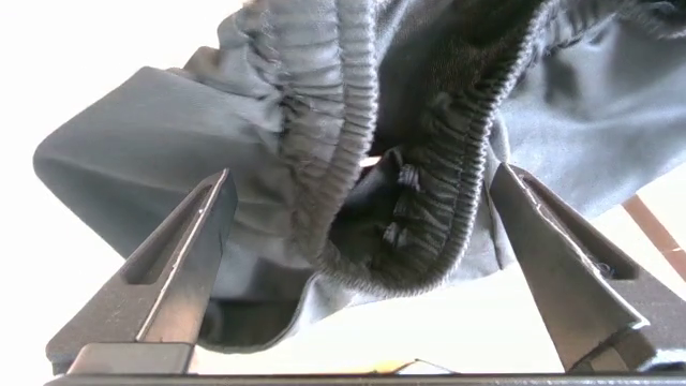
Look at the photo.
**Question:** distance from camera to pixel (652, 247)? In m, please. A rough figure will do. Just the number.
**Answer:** 1.3

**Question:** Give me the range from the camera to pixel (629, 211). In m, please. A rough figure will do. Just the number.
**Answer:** 1.3

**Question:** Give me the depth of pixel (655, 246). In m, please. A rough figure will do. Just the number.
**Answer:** 1.3

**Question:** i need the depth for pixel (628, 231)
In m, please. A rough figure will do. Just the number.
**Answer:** 1.3

